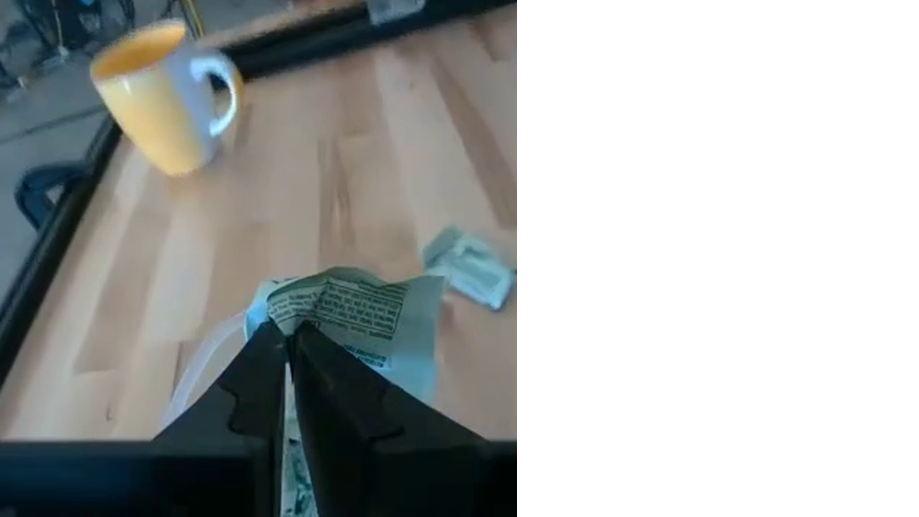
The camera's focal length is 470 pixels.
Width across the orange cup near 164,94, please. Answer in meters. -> Approximately 0.116 metres.
